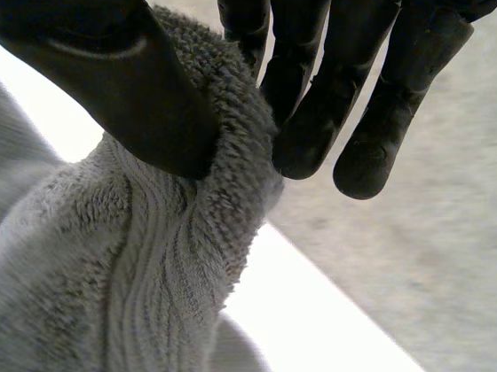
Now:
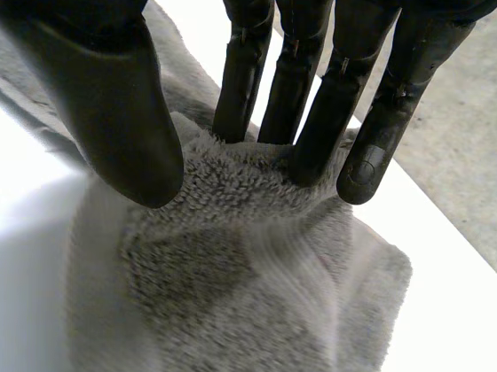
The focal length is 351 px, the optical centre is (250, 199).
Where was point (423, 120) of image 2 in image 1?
[327, 222]
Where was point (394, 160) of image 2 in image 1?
[306, 259]
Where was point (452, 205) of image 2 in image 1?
[361, 296]
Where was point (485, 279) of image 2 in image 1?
[398, 369]
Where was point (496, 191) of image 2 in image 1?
[395, 282]
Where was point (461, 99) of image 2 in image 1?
[352, 202]
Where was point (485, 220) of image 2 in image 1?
[391, 309]
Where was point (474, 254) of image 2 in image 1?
[387, 344]
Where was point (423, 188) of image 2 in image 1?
[335, 282]
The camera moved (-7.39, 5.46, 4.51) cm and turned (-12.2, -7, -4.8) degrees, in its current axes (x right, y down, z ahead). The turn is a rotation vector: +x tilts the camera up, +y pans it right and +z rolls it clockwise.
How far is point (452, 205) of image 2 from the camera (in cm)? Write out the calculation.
Match in image 1: (361, 296)
Lens distortion: small
Without the rotation = (361, 296) rotated by (12.2, 7, 4.8) degrees = (399, 232)
Shift in x = 399 - 452 = -53 px
Pixels from centre = 399 - 250 = 149 px
Depth = (focal length * move right - pixels from centre * move ahead) / shift = (351 * (-7.39) - 149 * 4.51) / (-53) = (-2593.89 - 671.99) / (-53) = -3265.88 / (-53) = 61.6 cm
